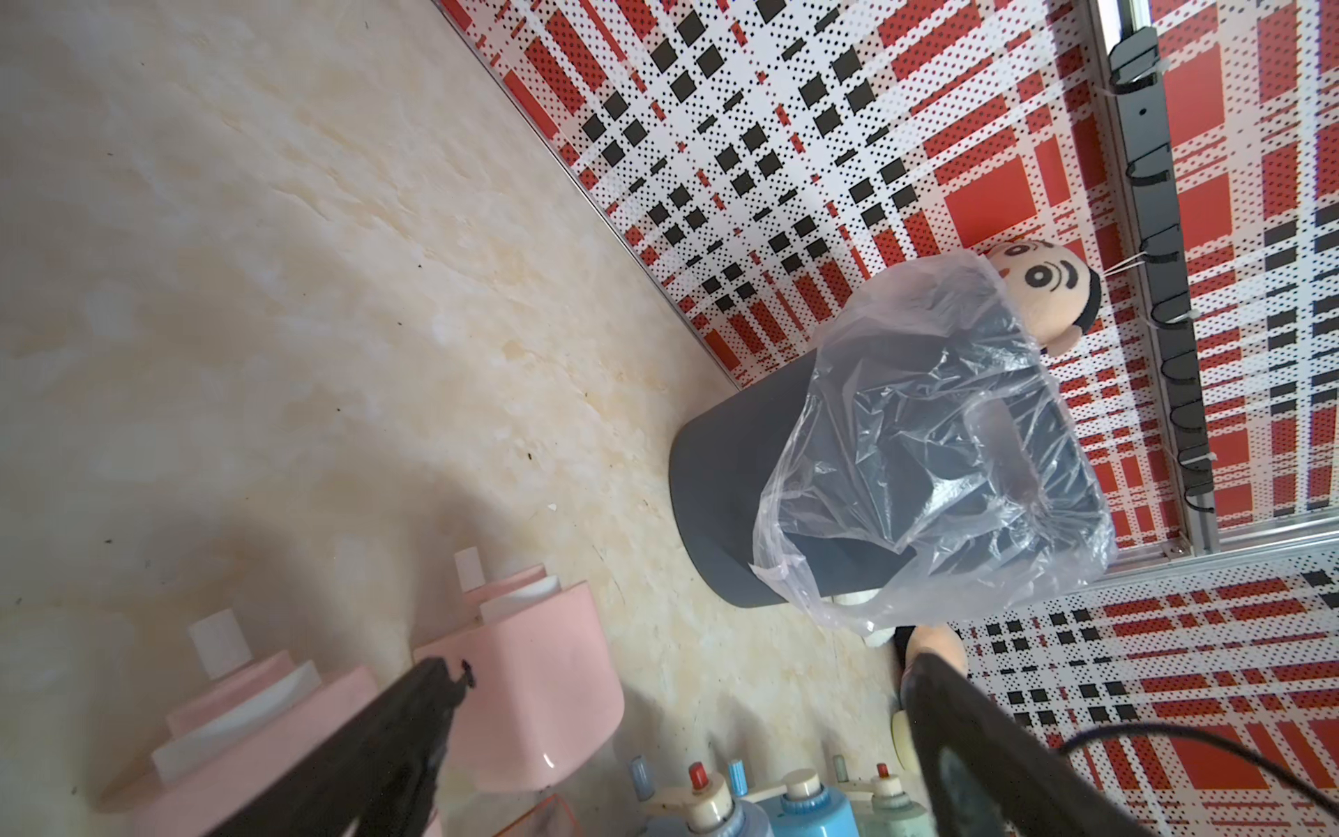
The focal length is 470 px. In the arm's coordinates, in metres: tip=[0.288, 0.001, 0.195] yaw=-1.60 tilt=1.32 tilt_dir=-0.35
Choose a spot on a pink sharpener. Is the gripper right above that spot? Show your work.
Pink sharpener: pixel (522, 681)
Where the gripper would land: (309, 754)
Gap right in the picture ~ 0.038 m
Gap up in the picture ~ 0.020 m
Picture right, in the arm's axes = (cos(yaw), sin(yaw)) = (cos(-1.60), sin(-1.60)) = (-0.029, -1.000)
Picture up, in the arm's axes = (-sin(yaw), cos(yaw)) = (1.000, -0.029)
Move = gap right * picture right + gap up * picture up = 0.038 * (-0.029, -1.000) + 0.020 * (1.000, -0.029) = (0.019, -0.039) m
Target = tip + move = (0.288, 0.001) + (0.019, -0.039) = (0.307, -0.038) m
Distance to move = sqrt(0.019**2 + (-0.039)**2) = 0.043 m
Lined up (within 0.02 m)? 0.043 >= 0.02, so no
